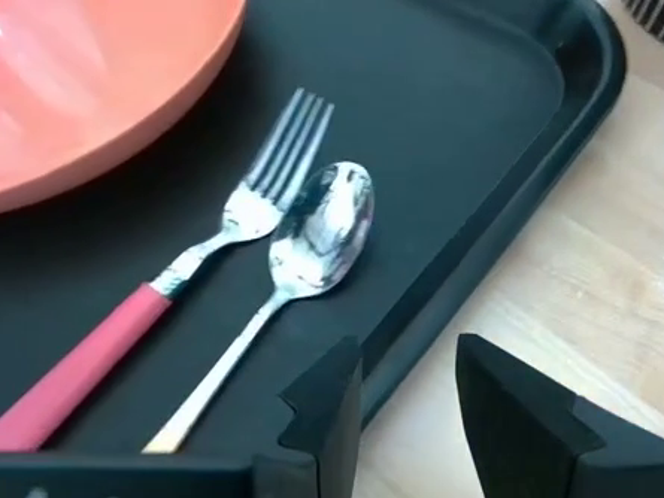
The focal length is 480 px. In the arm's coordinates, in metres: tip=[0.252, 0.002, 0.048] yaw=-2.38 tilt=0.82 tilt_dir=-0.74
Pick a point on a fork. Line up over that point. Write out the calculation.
Fork: pixel (263, 194)
Going straight down, the gripper lands at: (404, 404)
Offset right in the image ≈ -0.057 m
Offset up in the image ≈ 0.088 m
Image right, in the arm's axes = (cos(yaw), sin(yaw)) = (cos(-2.38), sin(-2.38)) = (-0.724, -0.690)
Image up, in the arm's axes = (-sin(yaw), cos(yaw)) = (0.690, -0.724)
Move = offset right × image right + offset up × image up = -0.057 × (-0.724, -0.690) + 0.088 × (0.690, -0.724) = (0.102, -0.024) m
Target = tip + move = (0.252, 0.002) + (0.102, -0.024) = (0.354, -0.022) m
Length of the move = √(0.102² + (-0.024)²) = 0.105 m
Lined up before moving (within 0.02 m)? 0.105 ≥ 0.02, so no
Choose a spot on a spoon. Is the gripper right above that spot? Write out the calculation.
Spoon: pixel (320, 233)
Going straight down, the gripper lands at: (404, 404)
Offset right in the image ≈ -0.029 m
Offset up in the image ≈ 0.062 m
Image right, in the arm's axes = (cos(yaw), sin(yaw)) = (cos(-2.38), sin(-2.38)) = (-0.724, -0.690)
Image up, in the arm's axes = (-sin(yaw), cos(yaw)) = (0.690, -0.724)
Move = offset right × image right + offset up × image up = -0.029 × (-0.724, -0.690) + 0.062 × (0.690, -0.724) = (0.064, -0.025) m
Target = tip + move = (0.252, 0.002) + (0.064, -0.025) = (0.316, -0.023) m
Length of the move = √(0.064² + (-0.025)²) = 0.069 m
Lined up (within 0.02 m)? 0.069 ≥ 0.02, so no
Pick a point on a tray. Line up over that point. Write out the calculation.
Tray: pixel (472, 84)
Going straight down, the gripper lands at: (404, 404)
Offset right in the image ≈ 0.039 m
Offset up in the image ≈ 0.152 m
Image right, in the arm's axes = (cos(yaw), sin(yaw)) = (cos(-2.38), sin(-2.38)) = (-0.724, -0.690)
Image up, in the arm's axes = (-sin(yaw), cos(yaw)) = (0.690, -0.724)
Move = offset right × image right + offset up × image up = 0.039 × (-0.724, -0.690) + 0.152 × (0.690, -0.724) = (0.077, -0.137) m
Target = tip + move = (0.252, 0.002) + (0.077, -0.137) = (0.329, -0.135) m
Length of the move = √(0.077² + (-0.137)²) = 0.157 m
Lined up before moving (within 0.02 m)? 0.157 ≥ 0.02, so no
